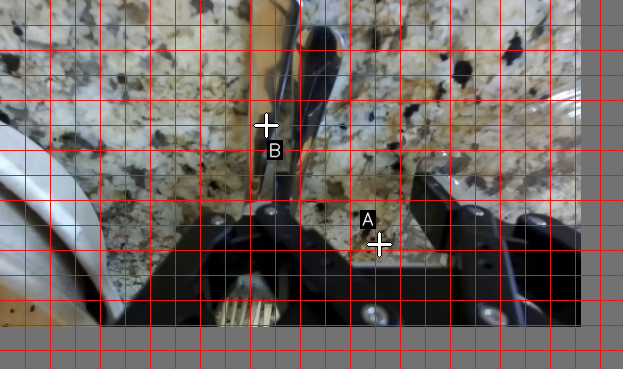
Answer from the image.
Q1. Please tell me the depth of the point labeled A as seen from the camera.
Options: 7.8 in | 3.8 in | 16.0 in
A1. 7.8 in

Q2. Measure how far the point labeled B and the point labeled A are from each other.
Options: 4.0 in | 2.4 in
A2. 4.0 in

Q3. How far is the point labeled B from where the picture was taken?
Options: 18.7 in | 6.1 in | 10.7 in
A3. 6.1 in

